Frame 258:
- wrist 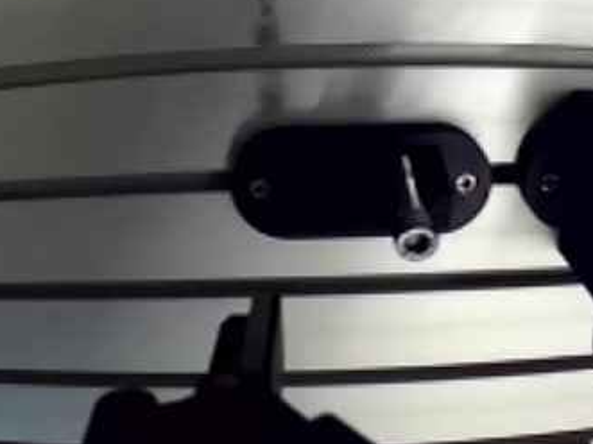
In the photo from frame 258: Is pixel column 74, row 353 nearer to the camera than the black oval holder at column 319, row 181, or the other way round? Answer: The black oval holder at column 319, row 181 is in front.
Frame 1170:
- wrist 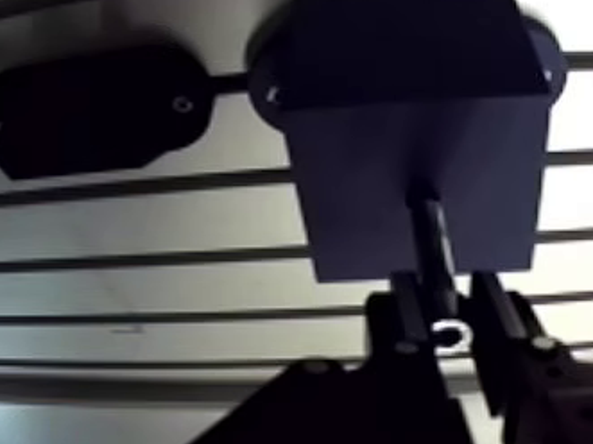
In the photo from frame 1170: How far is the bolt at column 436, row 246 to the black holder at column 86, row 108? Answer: Estimated: 14.8 cm.
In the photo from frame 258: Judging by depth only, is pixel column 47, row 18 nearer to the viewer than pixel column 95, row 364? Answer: Yes
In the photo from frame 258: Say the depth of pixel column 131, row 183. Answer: The depth is 28.9 cm.
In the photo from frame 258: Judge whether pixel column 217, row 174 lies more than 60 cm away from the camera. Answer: No
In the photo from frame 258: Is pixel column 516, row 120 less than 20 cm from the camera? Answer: No
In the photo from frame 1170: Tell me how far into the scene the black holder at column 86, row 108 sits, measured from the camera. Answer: 25.6 cm, roughly.
